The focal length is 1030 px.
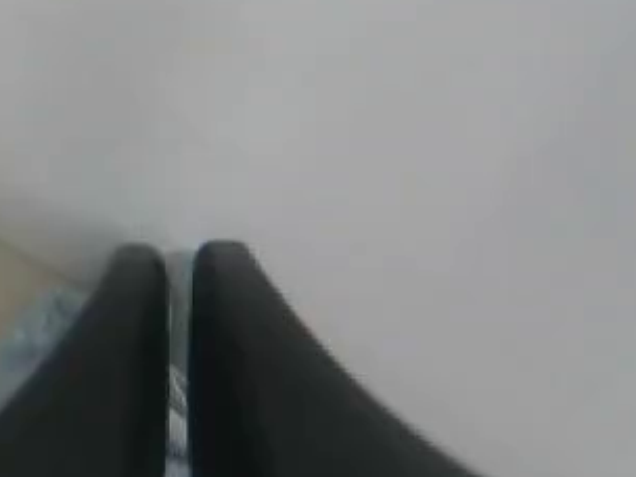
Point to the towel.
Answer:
[26,358]

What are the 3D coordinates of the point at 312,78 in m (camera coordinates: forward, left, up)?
(0.637, 0.002, 0.099)

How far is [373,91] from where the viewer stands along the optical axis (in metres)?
0.65

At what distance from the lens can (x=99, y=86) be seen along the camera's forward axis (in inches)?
24.69

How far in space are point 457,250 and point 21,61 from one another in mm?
316

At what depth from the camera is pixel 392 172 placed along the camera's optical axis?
68.3 centimetres

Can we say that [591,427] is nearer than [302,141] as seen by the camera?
No

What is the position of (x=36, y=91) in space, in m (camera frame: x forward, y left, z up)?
(0.626, 0.176, 0.091)

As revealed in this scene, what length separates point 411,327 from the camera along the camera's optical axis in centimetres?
75.9

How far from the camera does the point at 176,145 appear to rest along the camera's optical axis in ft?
2.16

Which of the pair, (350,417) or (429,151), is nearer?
(350,417)

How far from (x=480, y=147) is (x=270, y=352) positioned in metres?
0.60

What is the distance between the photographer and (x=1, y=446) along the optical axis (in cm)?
7.3

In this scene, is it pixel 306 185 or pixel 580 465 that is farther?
pixel 580 465

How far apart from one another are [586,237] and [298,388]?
66.1 centimetres

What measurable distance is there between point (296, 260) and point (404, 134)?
11.9 centimetres

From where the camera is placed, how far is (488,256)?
72.7 cm

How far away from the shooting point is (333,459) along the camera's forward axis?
0.07 metres
